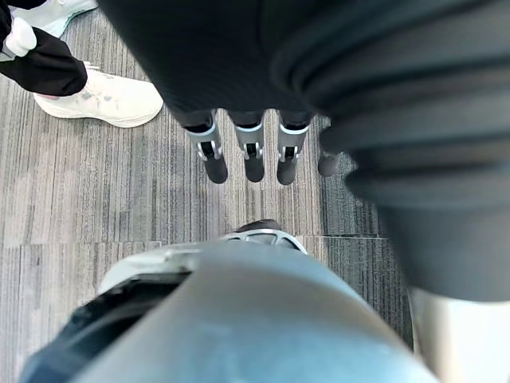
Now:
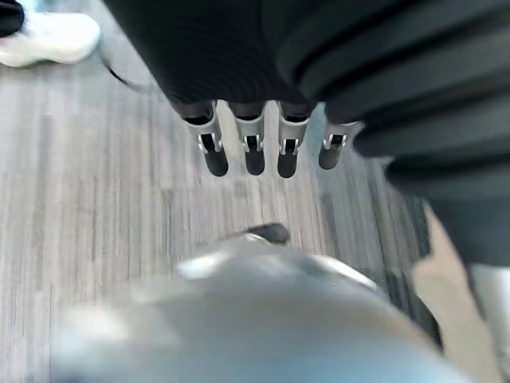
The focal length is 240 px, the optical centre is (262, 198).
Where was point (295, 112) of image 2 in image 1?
on the gripper
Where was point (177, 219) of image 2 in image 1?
hidden
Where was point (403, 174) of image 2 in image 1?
on the gripper
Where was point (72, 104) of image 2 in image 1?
out of view
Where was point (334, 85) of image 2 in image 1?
on the gripper
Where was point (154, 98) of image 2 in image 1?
out of view
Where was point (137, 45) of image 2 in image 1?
on the gripper
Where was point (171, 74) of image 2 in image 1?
on the gripper
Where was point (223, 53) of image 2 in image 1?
on the gripper
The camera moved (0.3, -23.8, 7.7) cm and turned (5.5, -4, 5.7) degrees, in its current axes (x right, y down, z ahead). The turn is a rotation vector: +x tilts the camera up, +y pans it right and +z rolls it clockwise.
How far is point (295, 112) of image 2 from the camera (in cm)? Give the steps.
Same point in image 1: it moves with the camera, so can't triangulate
Estimated depth ≈ 11.7 cm
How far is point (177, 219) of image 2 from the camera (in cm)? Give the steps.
Same point in image 1: hidden, so can't triangulate
Estimated depth ≈ 49.3 cm
